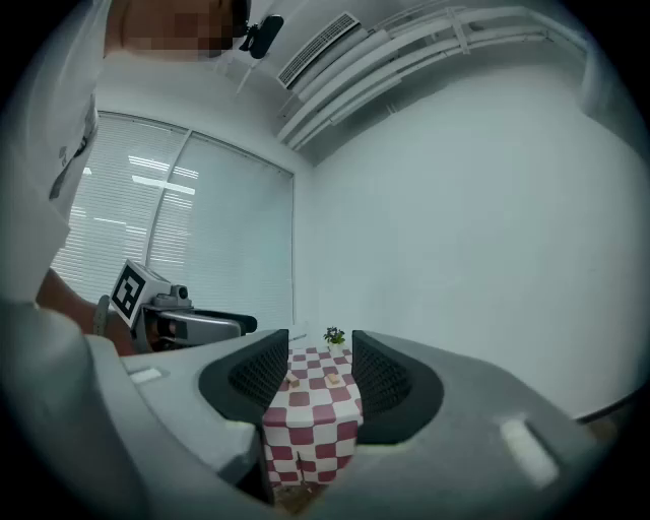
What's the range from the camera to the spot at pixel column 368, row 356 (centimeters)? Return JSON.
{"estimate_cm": 8.4}
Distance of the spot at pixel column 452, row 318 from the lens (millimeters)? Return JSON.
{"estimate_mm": 697}
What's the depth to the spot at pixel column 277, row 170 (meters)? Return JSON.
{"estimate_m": 1.425}
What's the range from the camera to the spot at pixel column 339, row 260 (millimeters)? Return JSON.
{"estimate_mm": 1359}
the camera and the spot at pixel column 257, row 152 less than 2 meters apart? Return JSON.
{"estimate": true}
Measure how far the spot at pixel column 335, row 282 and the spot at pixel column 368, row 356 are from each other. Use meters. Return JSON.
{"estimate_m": 1.292}
